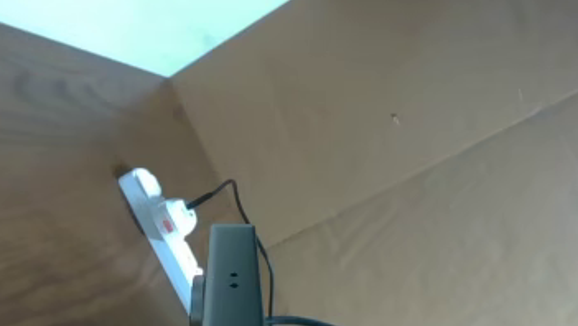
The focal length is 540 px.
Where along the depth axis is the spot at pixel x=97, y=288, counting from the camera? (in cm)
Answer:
That's 52.8cm.
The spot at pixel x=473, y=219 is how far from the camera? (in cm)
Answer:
The camera is 103.6cm from the spot at pixel x=473, y=219.
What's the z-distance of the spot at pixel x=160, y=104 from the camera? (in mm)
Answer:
Close to 1009mm.
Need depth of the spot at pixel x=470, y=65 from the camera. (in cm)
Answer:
It's about 103.1cm away.
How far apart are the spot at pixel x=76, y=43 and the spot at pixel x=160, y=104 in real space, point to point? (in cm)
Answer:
About 24.9cm, straight-line.
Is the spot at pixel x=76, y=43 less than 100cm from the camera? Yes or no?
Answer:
yes
